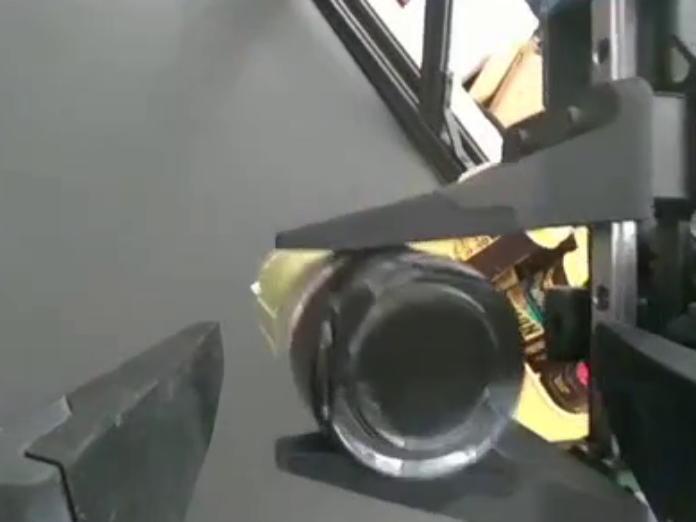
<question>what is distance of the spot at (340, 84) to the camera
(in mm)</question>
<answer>Approximately 513 millimetres.</answer>
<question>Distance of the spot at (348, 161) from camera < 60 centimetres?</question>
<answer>Yes.</answer>
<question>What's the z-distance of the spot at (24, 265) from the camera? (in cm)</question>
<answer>Somewhere near 25.9 centimetres.</answer>
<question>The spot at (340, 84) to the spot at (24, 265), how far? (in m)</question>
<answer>Somewhere around 0.330 metres.</answer>
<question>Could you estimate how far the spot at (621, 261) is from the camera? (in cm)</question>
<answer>13.8 centimetres or so.</answer>
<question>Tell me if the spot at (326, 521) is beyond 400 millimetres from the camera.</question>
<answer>No.</answer>
